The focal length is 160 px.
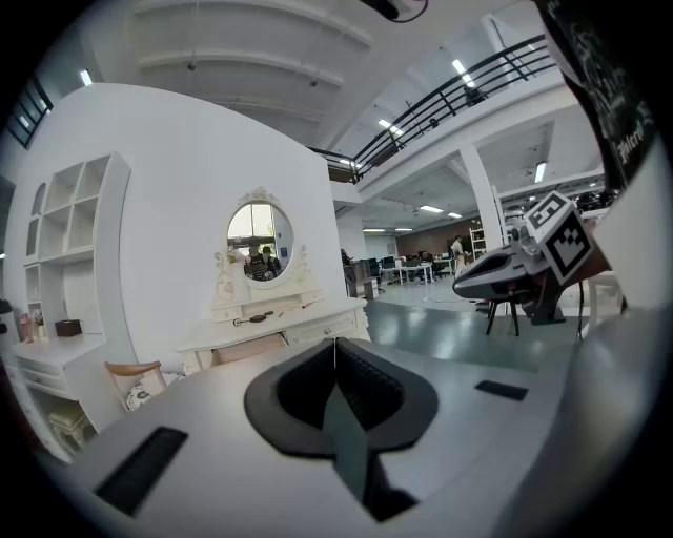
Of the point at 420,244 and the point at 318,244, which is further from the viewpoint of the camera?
the point at 420,244

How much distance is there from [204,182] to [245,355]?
3.682 ft

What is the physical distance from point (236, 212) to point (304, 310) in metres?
0.798

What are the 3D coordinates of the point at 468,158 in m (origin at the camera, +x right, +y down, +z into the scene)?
(1.825, -1.456, 1.533)

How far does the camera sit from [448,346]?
156.9 centimetres

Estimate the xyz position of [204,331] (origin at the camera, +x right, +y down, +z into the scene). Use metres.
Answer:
(-0.639, 0.331, 0.613)

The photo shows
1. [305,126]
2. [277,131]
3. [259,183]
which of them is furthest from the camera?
[305,126]

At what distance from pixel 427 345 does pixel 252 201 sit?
2406mm

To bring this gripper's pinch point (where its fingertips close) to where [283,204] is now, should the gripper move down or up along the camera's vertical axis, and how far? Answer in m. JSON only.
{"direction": "up", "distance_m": 0.505}

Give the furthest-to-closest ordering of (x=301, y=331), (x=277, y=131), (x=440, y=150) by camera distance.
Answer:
(x=440, y=150) → (x=277, y=131) → (x=301, y=331)

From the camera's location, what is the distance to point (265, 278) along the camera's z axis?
104.2 cm

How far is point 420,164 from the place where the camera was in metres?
2.391

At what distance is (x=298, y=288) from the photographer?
44.59 inches

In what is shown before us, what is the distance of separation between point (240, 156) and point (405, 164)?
9.693 ft

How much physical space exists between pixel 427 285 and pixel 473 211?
3894mm

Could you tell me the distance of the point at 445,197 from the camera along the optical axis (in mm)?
4110

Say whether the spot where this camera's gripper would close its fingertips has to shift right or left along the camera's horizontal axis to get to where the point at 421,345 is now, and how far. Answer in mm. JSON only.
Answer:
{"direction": "right", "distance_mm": 1094}

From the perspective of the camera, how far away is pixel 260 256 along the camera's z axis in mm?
1042

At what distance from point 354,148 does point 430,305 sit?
461.5cm

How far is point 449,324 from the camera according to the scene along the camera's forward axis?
6.883 ft

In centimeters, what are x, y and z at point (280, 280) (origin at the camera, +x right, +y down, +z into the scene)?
(-38.3, 11.1, 107.4)

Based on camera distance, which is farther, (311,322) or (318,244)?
(318,244)

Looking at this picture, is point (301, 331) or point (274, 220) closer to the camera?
point (301, 331)

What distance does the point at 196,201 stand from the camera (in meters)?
0.815

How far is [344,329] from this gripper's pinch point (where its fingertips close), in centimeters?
77.3

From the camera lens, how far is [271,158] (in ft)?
3.594

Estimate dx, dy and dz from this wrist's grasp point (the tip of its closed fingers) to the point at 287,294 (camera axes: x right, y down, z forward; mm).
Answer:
(-315, 145, 885)
